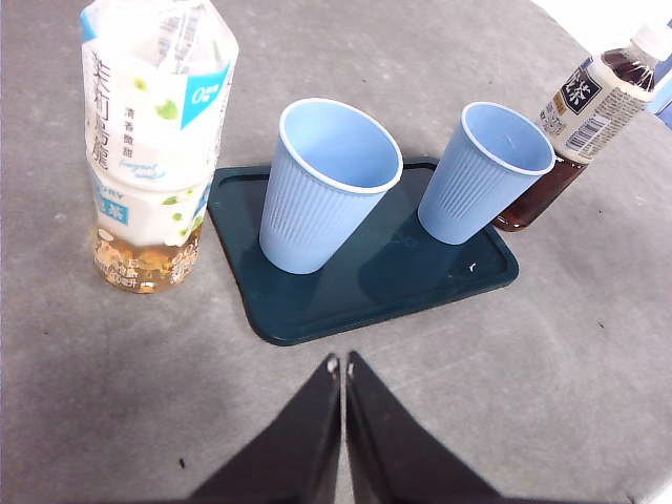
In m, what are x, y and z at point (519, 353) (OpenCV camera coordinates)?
(0.148, 0.085, 0.404)

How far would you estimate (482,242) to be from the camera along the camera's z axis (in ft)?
1.54

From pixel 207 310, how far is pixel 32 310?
3.95 inches

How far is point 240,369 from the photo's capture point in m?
0.31

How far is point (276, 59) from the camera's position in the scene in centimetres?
53.8

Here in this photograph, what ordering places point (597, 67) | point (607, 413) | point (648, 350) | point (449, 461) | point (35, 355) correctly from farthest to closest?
point (648, 350)
point (607, 413)
point (597, 67)
point (35, 355)
point (449, 461)

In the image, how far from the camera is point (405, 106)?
577mm

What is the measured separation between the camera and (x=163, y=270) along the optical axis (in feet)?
0.98

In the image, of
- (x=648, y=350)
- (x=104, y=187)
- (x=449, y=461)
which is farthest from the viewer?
(x=648, y=350)

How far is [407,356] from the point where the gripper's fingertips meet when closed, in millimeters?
247

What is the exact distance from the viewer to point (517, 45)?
0.82m

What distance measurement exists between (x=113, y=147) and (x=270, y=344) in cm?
16.4

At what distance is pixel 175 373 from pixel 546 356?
303 mm

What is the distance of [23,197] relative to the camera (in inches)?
12.77

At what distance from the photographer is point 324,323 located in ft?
1.13

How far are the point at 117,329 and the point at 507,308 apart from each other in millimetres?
318

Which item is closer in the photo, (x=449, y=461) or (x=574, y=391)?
(x=449, y=461)

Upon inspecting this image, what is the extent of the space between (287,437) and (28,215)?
12.34 inches

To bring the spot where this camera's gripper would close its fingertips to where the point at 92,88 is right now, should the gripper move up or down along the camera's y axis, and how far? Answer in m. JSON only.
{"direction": "up", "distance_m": 0.097}

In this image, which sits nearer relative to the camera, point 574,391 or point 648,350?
point 574,391

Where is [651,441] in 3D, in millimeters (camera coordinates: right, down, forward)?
(256, 158, 398)

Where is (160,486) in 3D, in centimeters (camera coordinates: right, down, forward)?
(-9.7, 12.4, 25.4)

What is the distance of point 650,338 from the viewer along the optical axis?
1.572 feet

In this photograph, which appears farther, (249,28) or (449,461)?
(249,28)

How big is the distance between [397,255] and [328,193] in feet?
0.49

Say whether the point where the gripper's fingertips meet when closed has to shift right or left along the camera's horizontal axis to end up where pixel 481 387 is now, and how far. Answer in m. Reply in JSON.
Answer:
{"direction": "right", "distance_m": 0.105}

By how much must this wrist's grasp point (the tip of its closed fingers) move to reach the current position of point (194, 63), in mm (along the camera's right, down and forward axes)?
(-63, -109, 77)
